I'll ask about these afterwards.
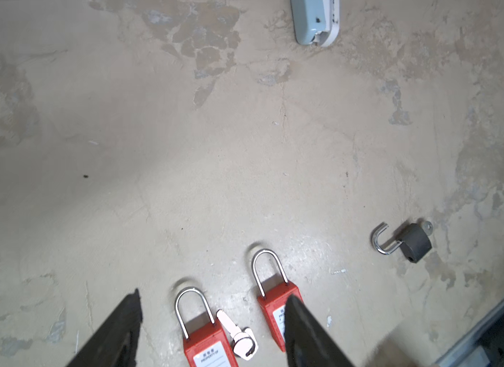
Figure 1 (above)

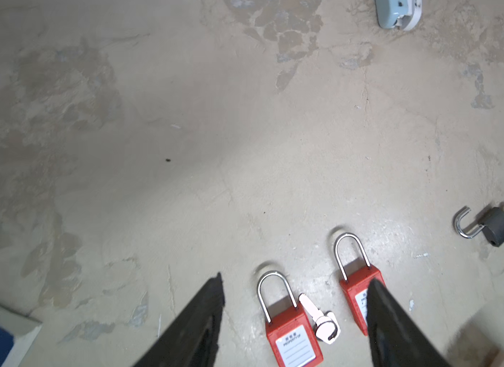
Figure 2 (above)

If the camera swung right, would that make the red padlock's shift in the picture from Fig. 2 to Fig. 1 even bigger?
yes
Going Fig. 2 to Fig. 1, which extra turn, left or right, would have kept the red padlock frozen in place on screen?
left
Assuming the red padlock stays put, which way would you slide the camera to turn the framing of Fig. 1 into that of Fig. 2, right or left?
left
